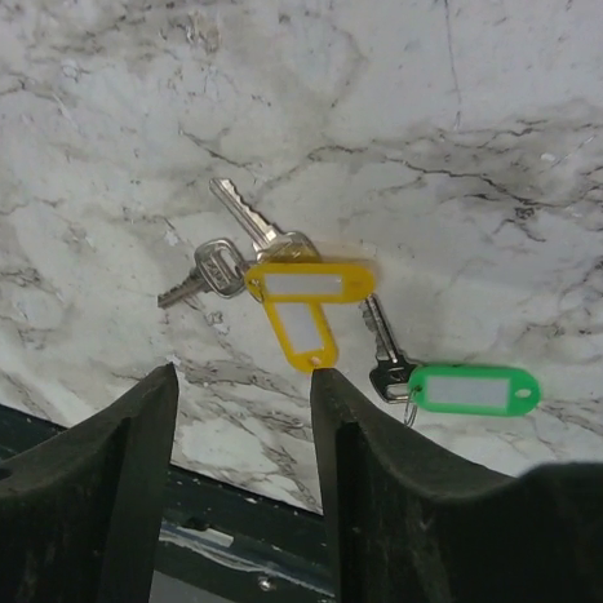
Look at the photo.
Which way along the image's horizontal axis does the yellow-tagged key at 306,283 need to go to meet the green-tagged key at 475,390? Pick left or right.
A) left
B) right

B) right

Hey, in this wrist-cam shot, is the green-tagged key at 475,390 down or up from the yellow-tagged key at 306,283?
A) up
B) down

B) down

